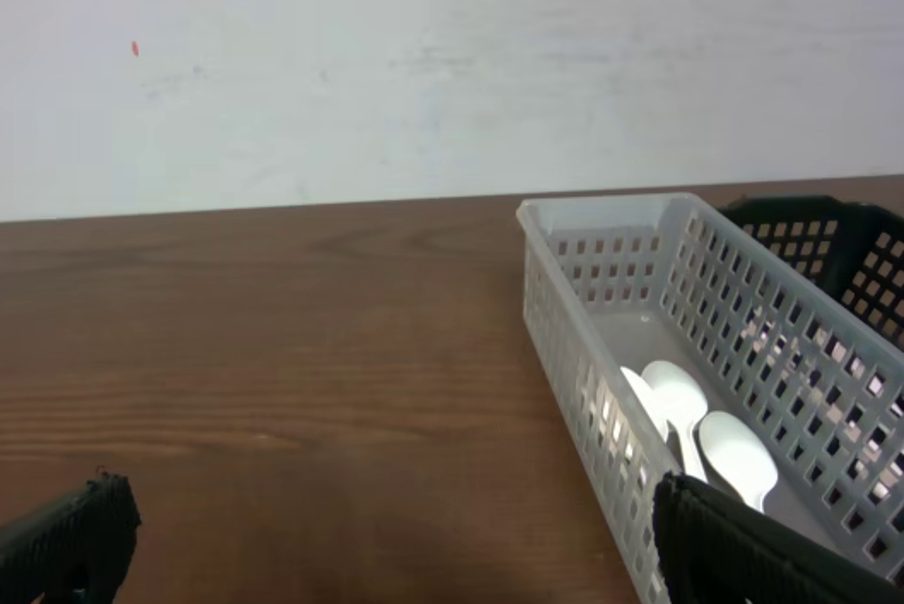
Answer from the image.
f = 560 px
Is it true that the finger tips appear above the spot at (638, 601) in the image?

Yes.

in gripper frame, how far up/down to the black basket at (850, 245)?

Move the gripper 0.055 metres down.

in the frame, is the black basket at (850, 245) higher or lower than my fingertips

The black basket at (850, 245) is higher in the frame.

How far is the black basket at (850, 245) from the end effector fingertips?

Something like 0.432 metres.

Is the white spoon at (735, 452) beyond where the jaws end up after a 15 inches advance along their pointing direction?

no

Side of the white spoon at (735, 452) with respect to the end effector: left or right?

That's right.

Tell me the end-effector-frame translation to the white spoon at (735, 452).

It's 0.186 metres right, 0.125 metres down and 0.159 metres forward.

